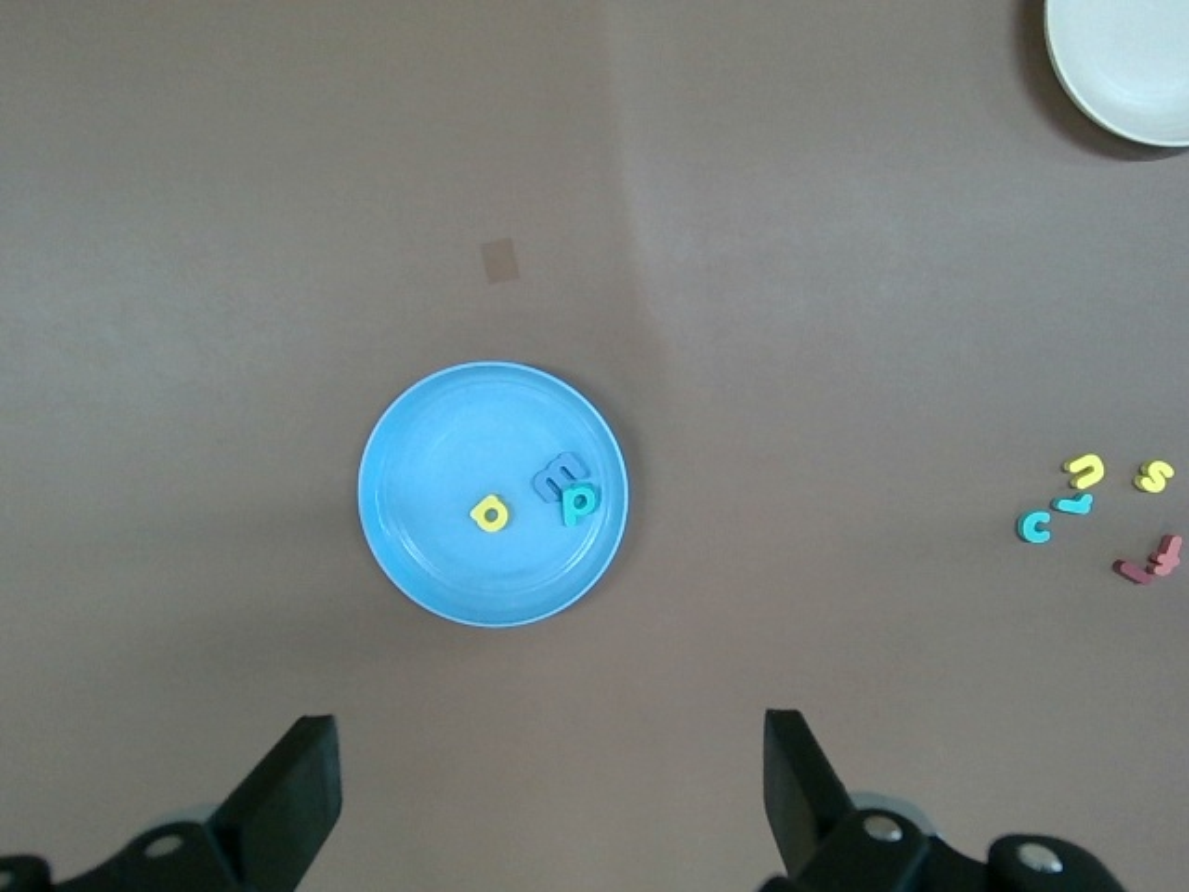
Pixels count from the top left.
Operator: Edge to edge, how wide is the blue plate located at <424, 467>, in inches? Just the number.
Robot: 7.8
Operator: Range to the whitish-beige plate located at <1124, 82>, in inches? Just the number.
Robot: 20.3
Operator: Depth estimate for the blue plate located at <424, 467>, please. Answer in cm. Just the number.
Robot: 54.3
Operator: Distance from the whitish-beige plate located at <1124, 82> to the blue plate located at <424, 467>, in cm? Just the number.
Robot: 58.2
